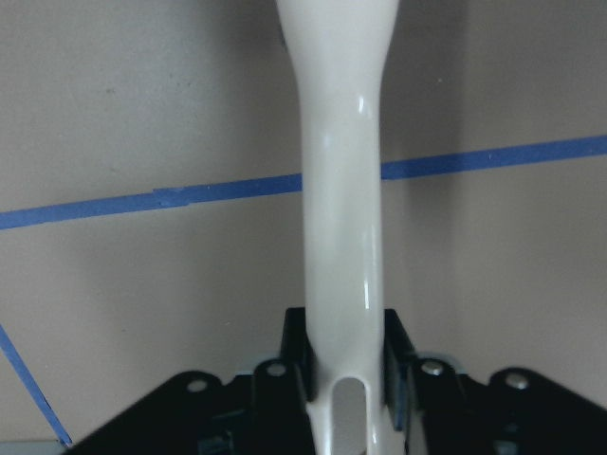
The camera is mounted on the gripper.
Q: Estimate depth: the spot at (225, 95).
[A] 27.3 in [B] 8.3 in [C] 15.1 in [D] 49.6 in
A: [B]
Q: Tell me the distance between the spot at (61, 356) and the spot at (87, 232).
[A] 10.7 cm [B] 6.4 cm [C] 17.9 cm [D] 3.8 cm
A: [A]
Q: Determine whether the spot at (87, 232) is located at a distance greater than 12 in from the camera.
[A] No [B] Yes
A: [A]
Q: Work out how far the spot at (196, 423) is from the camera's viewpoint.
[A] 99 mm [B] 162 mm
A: [A]
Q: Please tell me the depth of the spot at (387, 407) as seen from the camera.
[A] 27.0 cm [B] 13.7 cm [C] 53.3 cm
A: [B]
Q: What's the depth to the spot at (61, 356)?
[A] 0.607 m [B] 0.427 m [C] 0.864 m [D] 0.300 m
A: [D]
